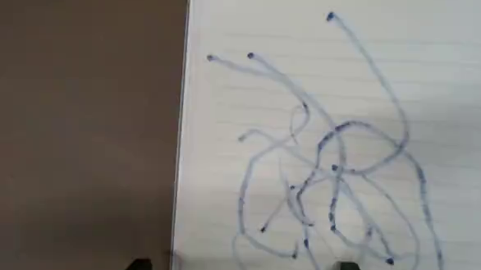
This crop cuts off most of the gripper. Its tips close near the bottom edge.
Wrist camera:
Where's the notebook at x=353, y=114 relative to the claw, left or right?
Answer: right
